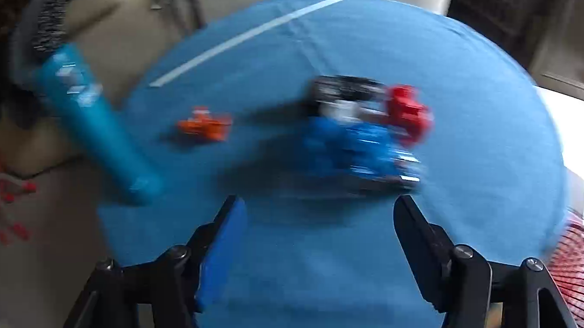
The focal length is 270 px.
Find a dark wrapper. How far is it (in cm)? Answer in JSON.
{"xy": [343, 90], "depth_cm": 36.0}
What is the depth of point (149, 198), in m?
0.291
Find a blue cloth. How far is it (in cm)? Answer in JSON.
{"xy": [469, 223], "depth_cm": 26.1}
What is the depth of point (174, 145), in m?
0.361
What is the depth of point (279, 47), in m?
0.527
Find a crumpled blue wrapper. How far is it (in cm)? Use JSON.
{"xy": [353, 149], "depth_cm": 27.2}
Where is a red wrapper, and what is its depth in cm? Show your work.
Location: (409, 111)
Edges: (386, 88), (422, 138)
Size in pixels = √((422 - 386)² + (138 - 88)²) = 62 px
Actual size ≈ 7.8 cm
Depth = focal length · actual size / size in pixels = 270 · 7.8 / 62 = 34.0 cm
